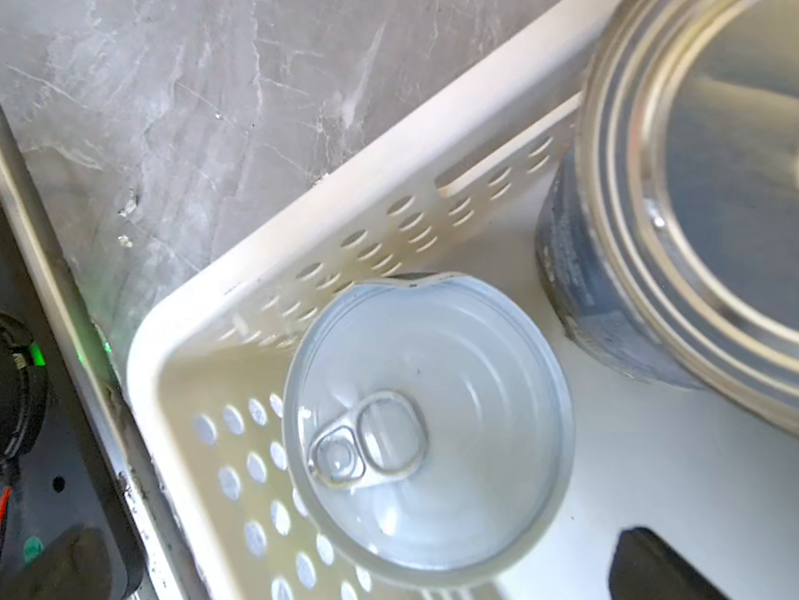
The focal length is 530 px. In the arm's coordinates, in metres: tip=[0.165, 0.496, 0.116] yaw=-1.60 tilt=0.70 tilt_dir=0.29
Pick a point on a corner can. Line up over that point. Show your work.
Corner can: pixel (428, 430)
Where the gripper would land: (395, 496)
Offset right in the picture ≈ 0.009 m
Offset up in the picture ≈ 0.015 m
Picture right, in the arm's axes = (cos(yaw), sin(yaw)) = (cos(-1.60), sin(-1.60)) = (-0.029, -1.000)
Picture up, in the arm's axes = (-sin(yaw), cos(yaw)) = (1.000, -0.029)
Move = offset right * picture right + offset up * picture up = 0.009 * (-0.029, -1.000) + 0.015 * (1.000, -0.029) = (0.015, -0.009) m
New position = tip + move = (0.165, 0.496) + (0.015, -0.009) = (0.180, 0.487) m
Distance to move = sqrt(0.015^2 + (-0.009)^2) = 0.017 m
Lined up already (within 0.02 m)? 0.017 < 0.02, so yes
